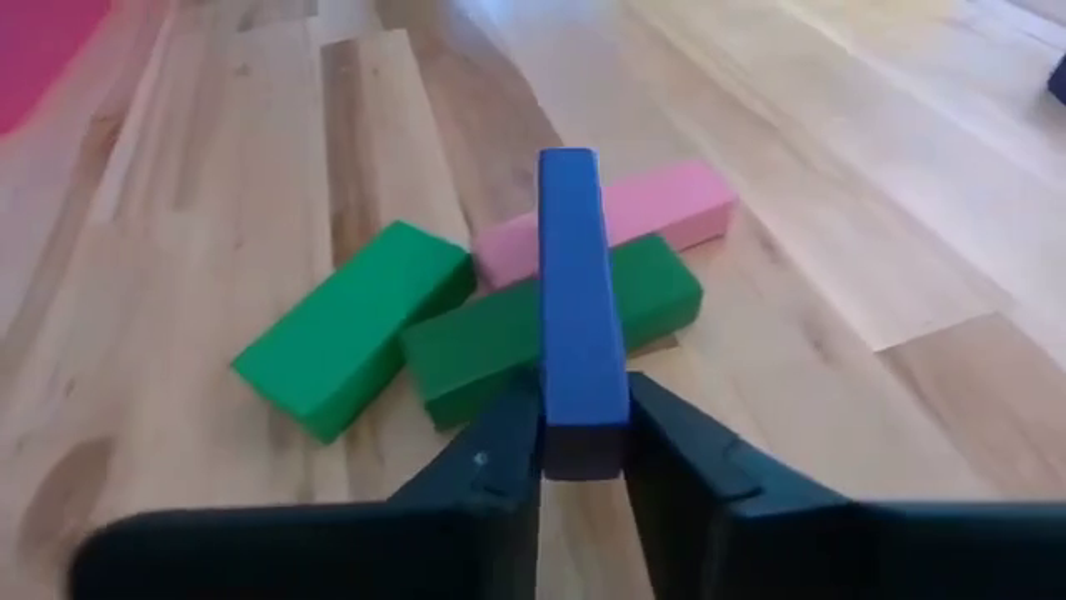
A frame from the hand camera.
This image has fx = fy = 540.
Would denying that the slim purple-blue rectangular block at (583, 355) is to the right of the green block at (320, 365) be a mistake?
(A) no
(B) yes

(B) yes

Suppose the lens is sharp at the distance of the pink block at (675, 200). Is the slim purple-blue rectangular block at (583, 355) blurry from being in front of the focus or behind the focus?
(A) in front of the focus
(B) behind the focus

(A) in front of the focus

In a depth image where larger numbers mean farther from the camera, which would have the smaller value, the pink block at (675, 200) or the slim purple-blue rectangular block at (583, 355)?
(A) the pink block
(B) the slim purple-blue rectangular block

(B) the slim purple-blue rectangular block

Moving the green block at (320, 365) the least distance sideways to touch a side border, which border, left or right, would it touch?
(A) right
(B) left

(B) left

